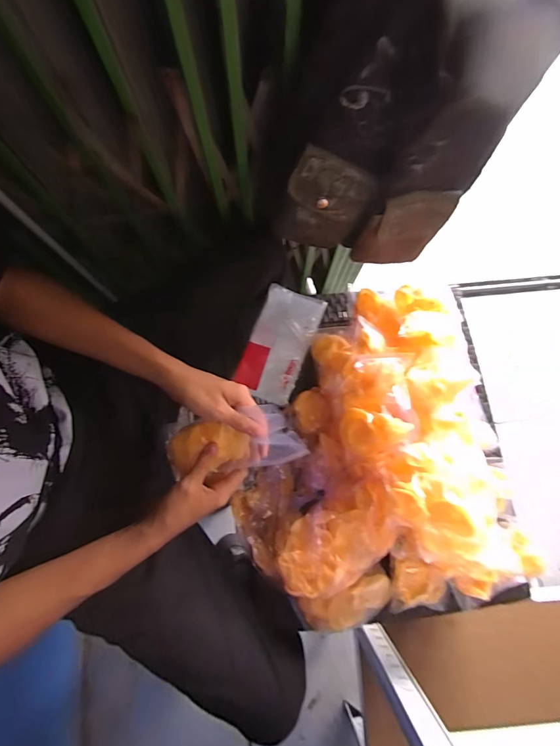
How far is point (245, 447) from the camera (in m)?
0.43
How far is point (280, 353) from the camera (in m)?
0.66
